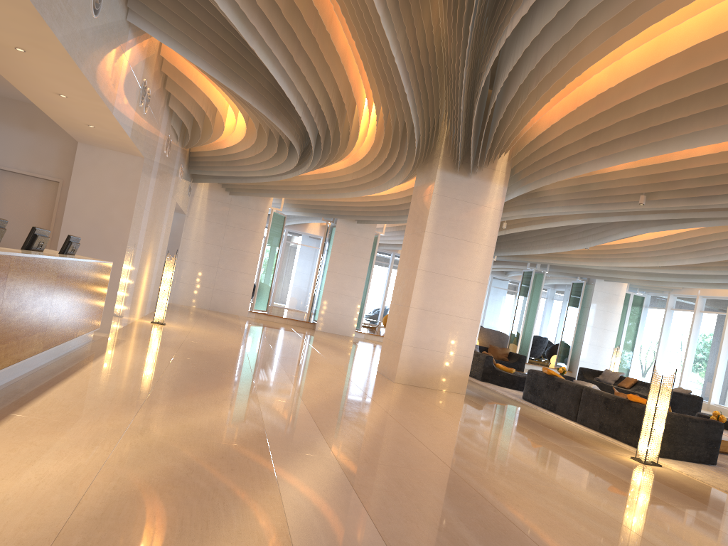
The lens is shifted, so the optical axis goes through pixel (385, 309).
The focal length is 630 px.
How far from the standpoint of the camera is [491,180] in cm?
1042

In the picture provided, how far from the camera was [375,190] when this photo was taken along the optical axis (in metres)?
13.6

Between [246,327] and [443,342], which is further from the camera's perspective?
[246,327]

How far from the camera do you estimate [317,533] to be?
3208 mm

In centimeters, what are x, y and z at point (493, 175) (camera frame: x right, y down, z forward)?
(178, -221, 1042)

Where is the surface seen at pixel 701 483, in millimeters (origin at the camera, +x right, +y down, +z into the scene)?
(3377, 1867, 6748)

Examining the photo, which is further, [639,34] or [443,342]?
[443,342]

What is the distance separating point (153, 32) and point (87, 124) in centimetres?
151

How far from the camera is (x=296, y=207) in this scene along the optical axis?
66.9ft

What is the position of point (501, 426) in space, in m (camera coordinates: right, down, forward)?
(1.46, 1.47, 7.93)

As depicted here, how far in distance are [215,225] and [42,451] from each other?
15938 millimetres

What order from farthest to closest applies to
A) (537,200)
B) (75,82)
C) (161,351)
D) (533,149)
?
(537,200)
(533,149)
(161,351)
(75,82)

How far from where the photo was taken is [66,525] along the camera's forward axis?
2727 millimetres

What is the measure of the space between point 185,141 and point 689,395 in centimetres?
1240

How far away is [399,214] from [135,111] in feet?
31.2

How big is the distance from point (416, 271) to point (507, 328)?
65.3 ft

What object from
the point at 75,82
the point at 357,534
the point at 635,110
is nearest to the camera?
the point at 357,534

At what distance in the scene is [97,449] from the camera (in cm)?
383

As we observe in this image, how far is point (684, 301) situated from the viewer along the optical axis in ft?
69.6

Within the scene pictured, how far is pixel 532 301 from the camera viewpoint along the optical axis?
22038mm

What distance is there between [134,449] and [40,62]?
11.1 feet

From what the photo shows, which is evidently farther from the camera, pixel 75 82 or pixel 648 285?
pixel 648 285

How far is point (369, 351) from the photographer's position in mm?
15499
